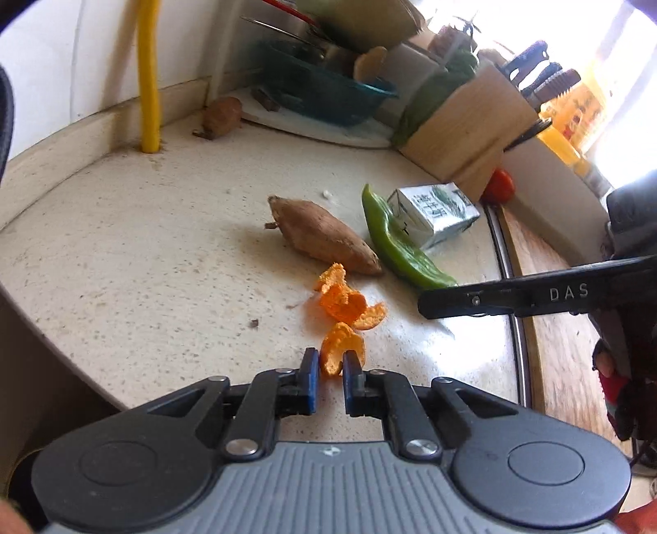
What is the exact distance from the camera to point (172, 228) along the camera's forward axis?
190mm

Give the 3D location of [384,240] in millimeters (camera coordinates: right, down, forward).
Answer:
(43, -33, 241)

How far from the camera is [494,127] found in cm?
35.7

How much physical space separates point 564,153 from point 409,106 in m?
0.336

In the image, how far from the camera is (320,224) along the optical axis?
205 mm

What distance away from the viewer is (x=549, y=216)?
19.88 inches

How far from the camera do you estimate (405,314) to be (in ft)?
0.742

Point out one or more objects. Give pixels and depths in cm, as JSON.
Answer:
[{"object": "teal bowl", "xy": [324, 95], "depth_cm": 33.5}, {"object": "sweet potato", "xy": [324, 236], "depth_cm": 20.4}, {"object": "yellow pipe", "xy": [148, 82], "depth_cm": 18.4}, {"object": "speckled counter", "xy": [143, 246], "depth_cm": 17.2}, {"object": "tomato", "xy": [498, 185], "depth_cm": 44.9}, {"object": "wooden knife block", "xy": [468, 123], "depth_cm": 37.3}]

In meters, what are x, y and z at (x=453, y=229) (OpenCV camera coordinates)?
(0.127, -0.054, 0.297)

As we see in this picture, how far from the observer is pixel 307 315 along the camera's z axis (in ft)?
0.626

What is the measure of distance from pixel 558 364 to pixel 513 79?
1.316 feet

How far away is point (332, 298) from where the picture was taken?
7.15 inches

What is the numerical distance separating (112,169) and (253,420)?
0.245 meters

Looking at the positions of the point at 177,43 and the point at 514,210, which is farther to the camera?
the point at 514,210

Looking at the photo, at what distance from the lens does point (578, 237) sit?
50.4 centimetres

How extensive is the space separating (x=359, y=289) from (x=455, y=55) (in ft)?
1.369

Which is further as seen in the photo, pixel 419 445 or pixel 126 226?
pixel 126 226

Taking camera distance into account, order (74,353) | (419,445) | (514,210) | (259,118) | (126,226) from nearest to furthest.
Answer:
(419,445) → (74,353) → (126,226) → (259,118) → (514,210)
